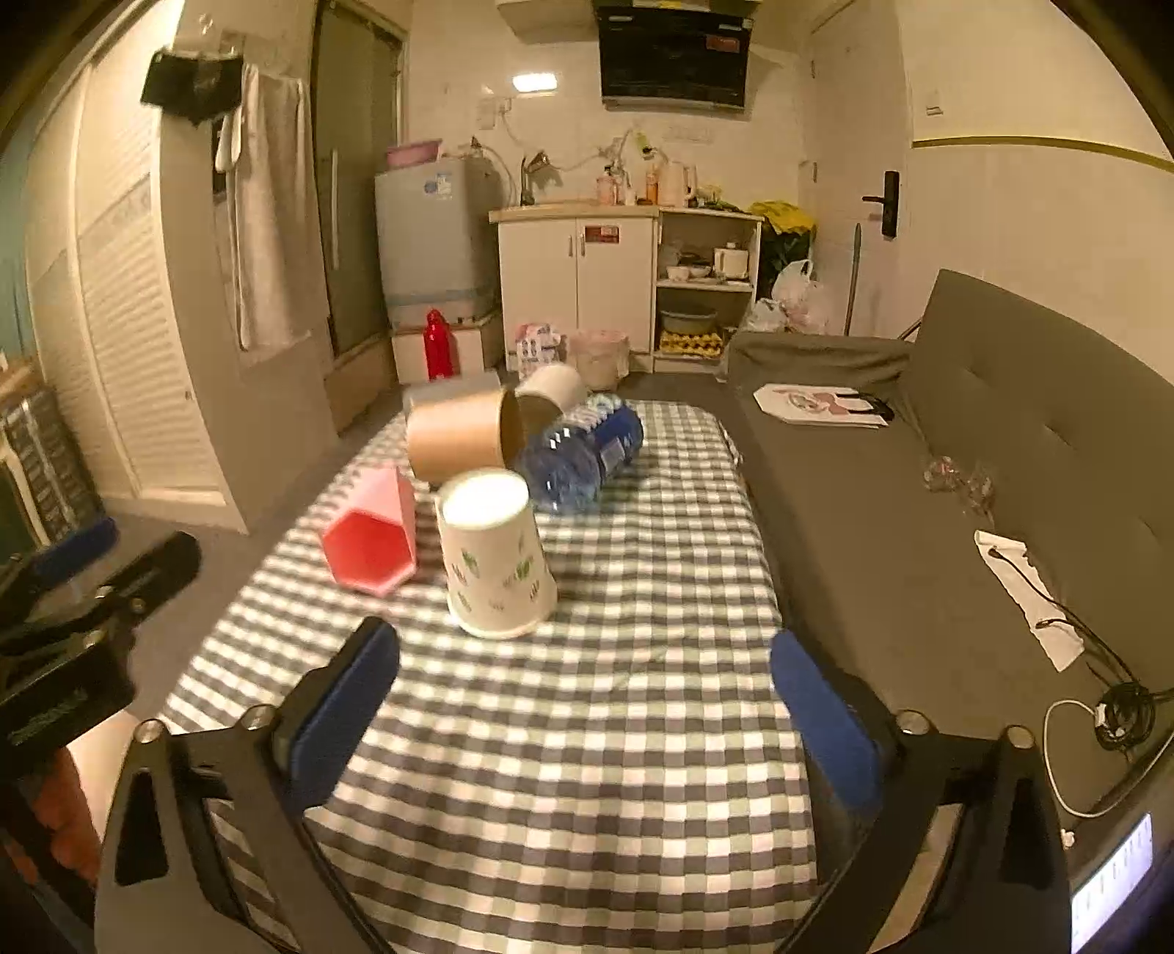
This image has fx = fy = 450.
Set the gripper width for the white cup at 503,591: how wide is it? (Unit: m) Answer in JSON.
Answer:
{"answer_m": 0.056}
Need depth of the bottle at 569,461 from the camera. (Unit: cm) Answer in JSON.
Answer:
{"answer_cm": 34.3}
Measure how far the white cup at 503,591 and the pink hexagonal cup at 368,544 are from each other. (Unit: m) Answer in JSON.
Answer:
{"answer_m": 0.106}
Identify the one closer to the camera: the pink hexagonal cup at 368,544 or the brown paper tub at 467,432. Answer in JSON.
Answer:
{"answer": "pink hexagonal cup"}
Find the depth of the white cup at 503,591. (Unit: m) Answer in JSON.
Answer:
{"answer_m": 0.248}
